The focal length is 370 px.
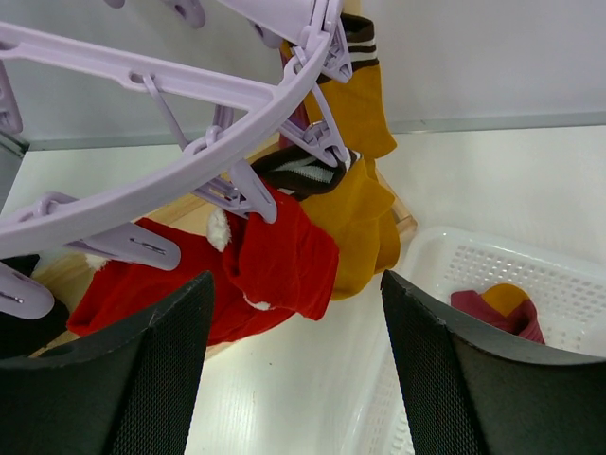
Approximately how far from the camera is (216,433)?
0.467 meters

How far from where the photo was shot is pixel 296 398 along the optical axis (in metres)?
0.466

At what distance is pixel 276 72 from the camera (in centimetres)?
53.5

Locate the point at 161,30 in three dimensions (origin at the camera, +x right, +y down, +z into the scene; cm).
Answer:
(-18.5, -26.1, 48.5)

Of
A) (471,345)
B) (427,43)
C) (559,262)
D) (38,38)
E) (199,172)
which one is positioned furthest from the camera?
(427,43)

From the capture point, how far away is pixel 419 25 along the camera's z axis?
447 mm

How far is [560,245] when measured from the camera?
18.86 inches

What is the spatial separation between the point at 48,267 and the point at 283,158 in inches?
19.97

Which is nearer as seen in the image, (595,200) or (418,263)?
(418,263)

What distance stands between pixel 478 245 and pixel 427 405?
1.120 ft

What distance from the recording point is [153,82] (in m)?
0.157

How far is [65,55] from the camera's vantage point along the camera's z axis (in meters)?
0.156

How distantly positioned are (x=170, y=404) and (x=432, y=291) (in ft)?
1.395

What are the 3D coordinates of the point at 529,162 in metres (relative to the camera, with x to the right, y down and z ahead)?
(0.331, -0.095, 0.531)

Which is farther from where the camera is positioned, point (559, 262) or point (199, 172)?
point (559, 262)

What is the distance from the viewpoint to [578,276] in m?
0.372

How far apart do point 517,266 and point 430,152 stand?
23.5 cm
